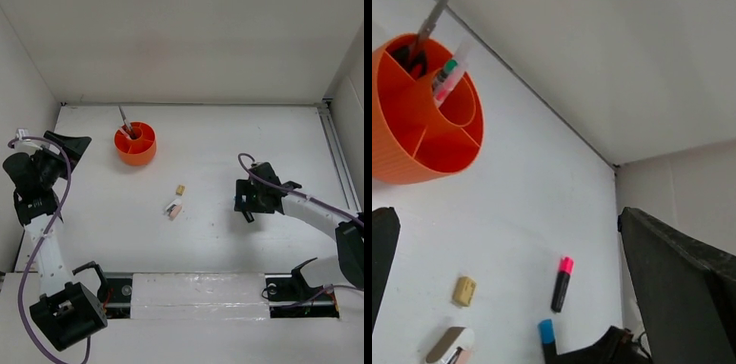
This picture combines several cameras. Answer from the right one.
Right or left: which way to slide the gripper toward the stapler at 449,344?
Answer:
left
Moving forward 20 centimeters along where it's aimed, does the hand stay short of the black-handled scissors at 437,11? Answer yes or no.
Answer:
yes
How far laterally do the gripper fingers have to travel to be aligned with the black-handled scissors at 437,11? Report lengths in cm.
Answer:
left 7.7 centimeters
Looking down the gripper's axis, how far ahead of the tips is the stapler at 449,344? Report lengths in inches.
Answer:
about 1.4 inches
